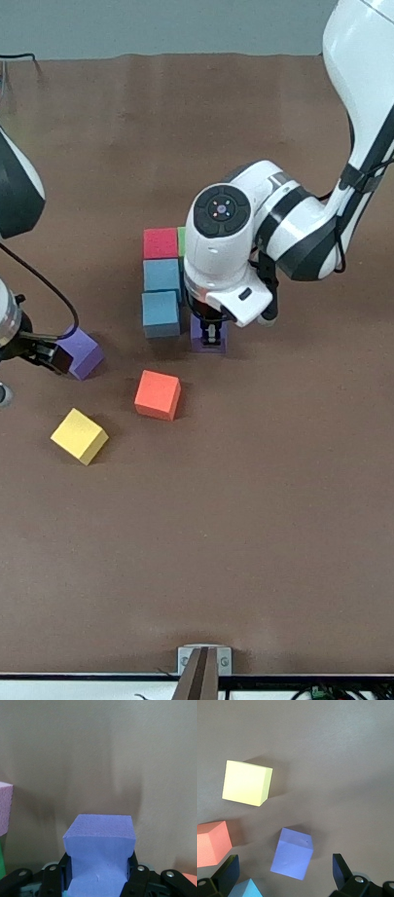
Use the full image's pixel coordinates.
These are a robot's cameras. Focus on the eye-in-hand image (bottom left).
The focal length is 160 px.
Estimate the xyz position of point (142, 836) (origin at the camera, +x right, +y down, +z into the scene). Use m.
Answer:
(0.052, 0.045, 0.186)

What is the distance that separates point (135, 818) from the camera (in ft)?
0.599

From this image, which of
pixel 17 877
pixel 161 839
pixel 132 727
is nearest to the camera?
pixel 17 877

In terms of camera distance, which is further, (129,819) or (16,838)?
(16,838)

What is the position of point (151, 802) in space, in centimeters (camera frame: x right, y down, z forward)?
(6.1, 0.5, 17.8)

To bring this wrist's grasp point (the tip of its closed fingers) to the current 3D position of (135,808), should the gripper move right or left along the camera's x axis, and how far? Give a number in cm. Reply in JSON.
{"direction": "right", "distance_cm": 4.0}

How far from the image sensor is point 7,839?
201 millimetres

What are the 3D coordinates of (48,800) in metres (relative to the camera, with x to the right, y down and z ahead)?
(-0.057, 0.003, 0.187)

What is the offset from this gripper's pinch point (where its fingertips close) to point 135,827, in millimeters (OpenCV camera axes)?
(41, -30, 21)

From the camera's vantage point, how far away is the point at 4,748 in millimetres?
180

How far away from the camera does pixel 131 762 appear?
0.171 metres

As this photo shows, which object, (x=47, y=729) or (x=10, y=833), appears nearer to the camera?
(x=47, y=729)

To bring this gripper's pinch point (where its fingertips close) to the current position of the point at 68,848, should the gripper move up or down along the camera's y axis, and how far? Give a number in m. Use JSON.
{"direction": "up", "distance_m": 0.022}

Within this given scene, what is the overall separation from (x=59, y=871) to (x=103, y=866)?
0.124 ft

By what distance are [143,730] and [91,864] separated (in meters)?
0.140

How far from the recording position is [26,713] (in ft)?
0.561

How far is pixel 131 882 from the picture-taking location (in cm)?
9.2

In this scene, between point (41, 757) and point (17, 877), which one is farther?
point (41, 757)

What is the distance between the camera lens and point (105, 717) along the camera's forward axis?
165 millimetres

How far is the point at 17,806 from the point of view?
0.630ft

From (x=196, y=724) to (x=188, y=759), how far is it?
0.117 ft

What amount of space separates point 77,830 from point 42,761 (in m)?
0.089

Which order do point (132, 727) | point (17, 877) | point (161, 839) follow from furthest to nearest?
point (161, 839) → point (132, 727) → point (17, 877)

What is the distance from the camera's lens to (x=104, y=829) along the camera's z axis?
14.2 cm

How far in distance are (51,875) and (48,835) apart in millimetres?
93

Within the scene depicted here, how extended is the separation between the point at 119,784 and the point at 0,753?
0.135m

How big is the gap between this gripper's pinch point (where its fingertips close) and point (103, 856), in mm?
36
